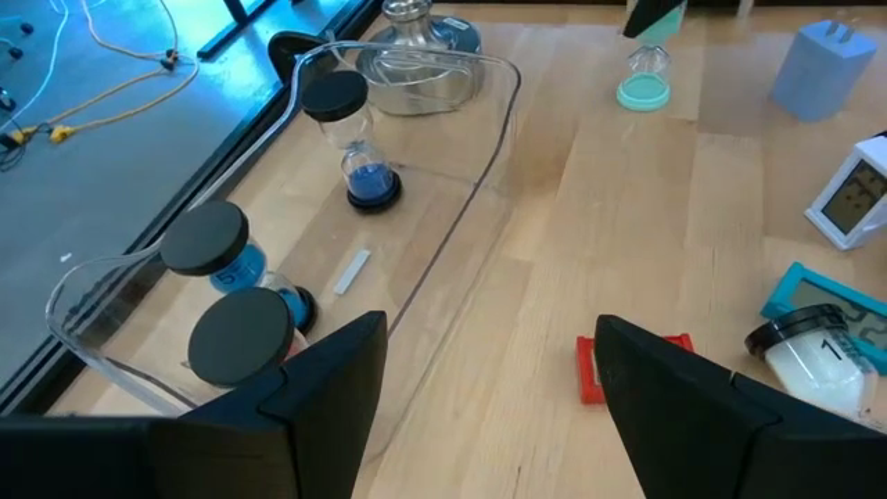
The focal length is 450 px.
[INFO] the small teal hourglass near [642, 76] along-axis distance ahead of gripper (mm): 310
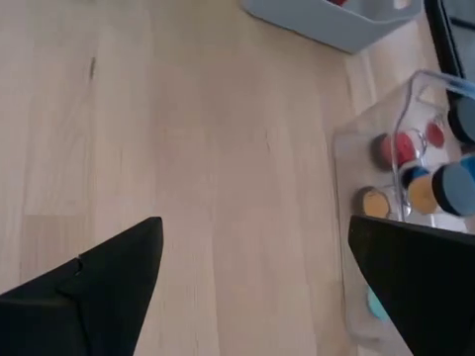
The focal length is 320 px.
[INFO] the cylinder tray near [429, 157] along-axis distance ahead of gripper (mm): 230
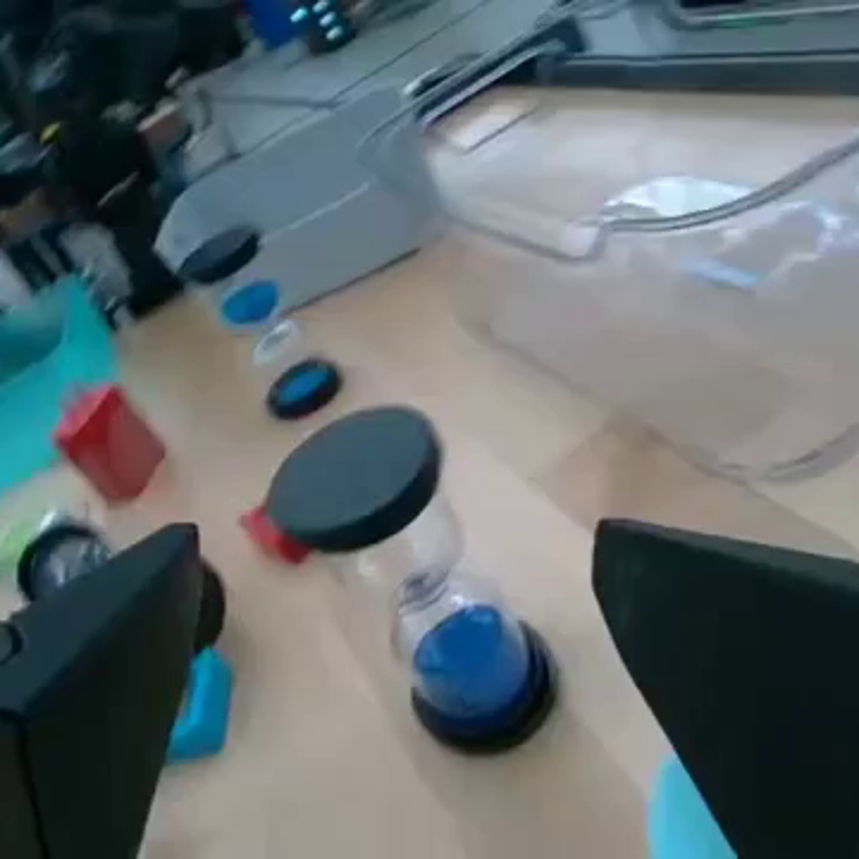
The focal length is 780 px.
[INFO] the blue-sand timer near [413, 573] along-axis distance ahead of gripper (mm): 84
